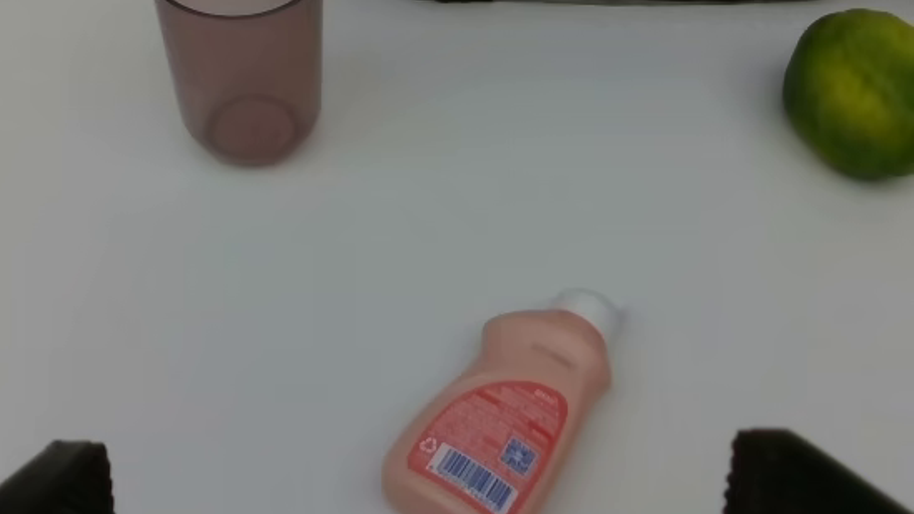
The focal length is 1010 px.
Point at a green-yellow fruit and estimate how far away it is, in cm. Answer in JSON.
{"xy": [849, 79], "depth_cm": 45.0}
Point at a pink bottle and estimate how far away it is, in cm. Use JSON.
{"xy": [475, 464], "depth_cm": 35.5}
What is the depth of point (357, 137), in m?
0.478
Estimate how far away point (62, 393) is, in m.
0.396
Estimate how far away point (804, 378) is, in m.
0.416
